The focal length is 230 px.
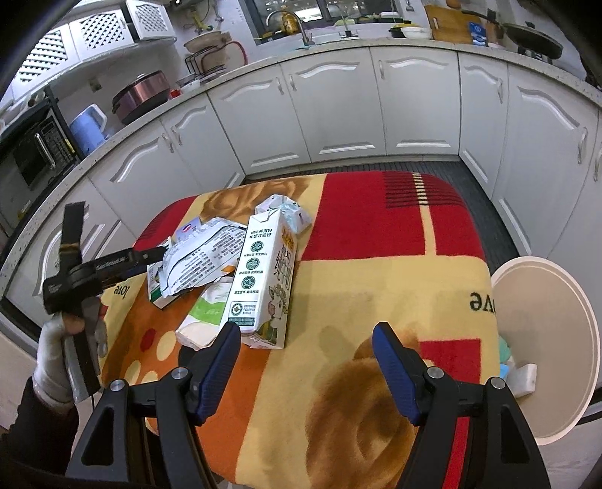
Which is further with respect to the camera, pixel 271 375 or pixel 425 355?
pixel 271 375

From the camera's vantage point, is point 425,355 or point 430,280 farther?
point 430,280

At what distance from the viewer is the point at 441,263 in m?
0.187

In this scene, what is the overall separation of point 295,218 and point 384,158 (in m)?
1.229

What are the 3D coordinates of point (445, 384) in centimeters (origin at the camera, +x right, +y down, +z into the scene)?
(5.1, 4.2, 6.4)

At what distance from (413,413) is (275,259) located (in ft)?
0.494

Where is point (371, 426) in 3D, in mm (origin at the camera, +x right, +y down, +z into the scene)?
(48, 111, 129)

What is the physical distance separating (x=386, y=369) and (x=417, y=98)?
1.304 meters

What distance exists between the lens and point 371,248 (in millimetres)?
222

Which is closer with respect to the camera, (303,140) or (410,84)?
(410,84)

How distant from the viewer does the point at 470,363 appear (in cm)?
13.2

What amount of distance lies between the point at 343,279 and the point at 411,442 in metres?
0.151

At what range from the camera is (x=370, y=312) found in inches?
7.21

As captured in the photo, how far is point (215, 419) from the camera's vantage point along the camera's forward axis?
158 mm

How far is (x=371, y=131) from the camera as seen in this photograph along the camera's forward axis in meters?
1.080

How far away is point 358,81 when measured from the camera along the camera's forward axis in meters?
0.853

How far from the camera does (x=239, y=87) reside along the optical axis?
0.944m

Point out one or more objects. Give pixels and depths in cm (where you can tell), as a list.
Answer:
- blue kettle (90,125)
- microwave (34,158)
- red-and-yellow blanket (376,263): 20.9 cm
- speckled countertop (331,43)
- pan (534,36)
